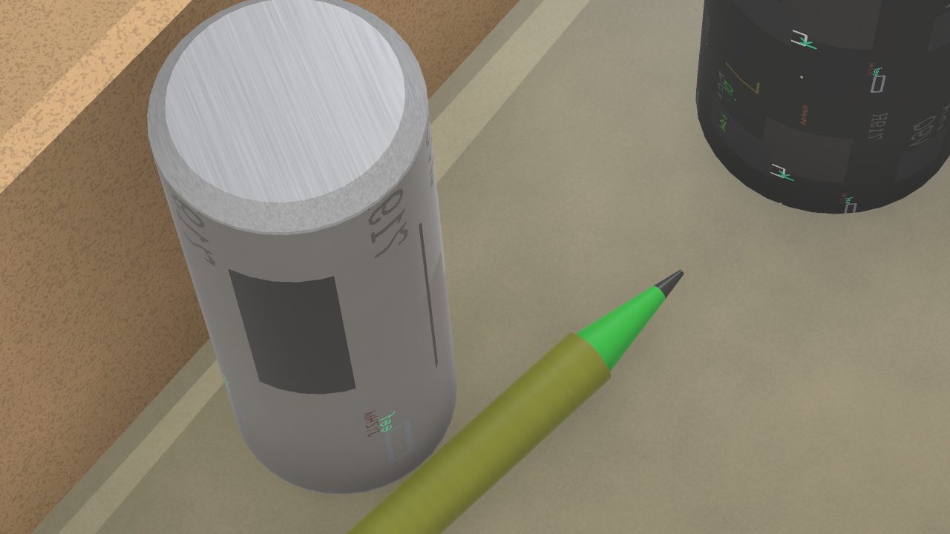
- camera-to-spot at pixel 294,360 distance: 465 mm.
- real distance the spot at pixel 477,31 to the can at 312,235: 177 mm.
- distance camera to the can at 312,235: 419 mm.
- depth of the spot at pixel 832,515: 526 mm.
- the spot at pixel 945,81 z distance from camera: 515 mm.
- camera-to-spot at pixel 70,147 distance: 447 mm.
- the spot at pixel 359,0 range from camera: 517 mm.
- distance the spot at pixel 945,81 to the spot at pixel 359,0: 134 mm.
